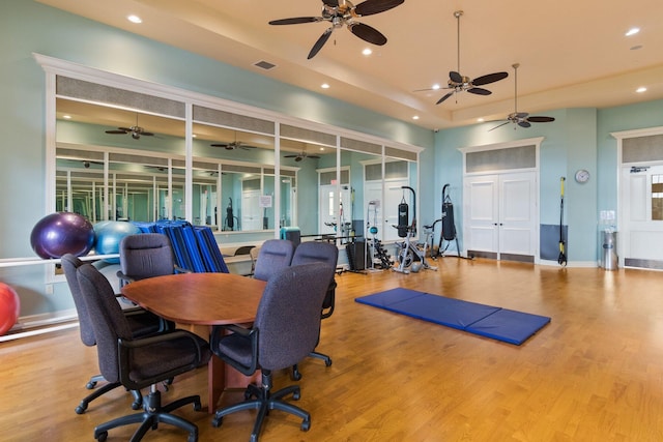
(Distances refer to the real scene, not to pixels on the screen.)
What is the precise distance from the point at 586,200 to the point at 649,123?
1.95m

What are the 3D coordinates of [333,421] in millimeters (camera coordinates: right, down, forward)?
(10, 1262, 2109)

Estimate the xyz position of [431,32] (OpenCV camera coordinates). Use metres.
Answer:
(1.52, -2.86, 5.10)

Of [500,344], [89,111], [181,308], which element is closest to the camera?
[181,308]

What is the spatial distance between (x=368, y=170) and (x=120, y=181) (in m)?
5.59

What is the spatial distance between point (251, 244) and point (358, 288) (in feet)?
6.73

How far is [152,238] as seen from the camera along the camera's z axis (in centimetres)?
341

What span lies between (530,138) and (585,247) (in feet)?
9.40

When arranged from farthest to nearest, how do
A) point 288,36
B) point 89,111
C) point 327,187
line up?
point 327,187, point 288,36, point 89,111

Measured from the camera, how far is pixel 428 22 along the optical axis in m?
4.82

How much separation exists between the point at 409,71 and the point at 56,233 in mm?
6153

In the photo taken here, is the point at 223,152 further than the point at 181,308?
Yes

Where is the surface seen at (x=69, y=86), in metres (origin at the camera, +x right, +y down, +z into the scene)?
(-3.07, -1.58, 3.95)

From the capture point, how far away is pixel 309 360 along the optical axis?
2.98 meters

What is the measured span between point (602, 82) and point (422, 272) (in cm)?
528

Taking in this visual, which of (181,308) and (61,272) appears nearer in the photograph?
(181,308)

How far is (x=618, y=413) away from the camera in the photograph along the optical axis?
2.20 m

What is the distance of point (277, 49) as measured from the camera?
5086mm

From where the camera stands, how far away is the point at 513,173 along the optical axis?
8.63 meters

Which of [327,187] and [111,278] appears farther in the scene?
[327,187]

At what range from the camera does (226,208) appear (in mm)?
5801

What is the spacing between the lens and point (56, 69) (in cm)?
383

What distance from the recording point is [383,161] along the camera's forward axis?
8.44m
